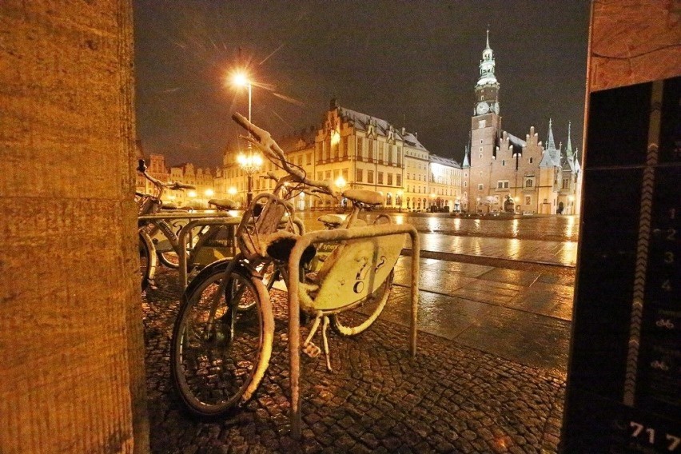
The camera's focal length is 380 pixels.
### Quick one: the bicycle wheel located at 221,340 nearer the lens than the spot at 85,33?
no

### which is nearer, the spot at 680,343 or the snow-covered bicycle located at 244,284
the spot at 680,343

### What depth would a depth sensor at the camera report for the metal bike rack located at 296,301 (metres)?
~1.51 meters

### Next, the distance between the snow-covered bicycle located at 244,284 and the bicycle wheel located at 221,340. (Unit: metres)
~0.34 meters

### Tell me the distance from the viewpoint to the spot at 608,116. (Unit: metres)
~1.21 meters

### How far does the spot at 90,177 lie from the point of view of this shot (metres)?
~1.30 meters

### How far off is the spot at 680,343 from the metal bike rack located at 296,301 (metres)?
~1.27 meters

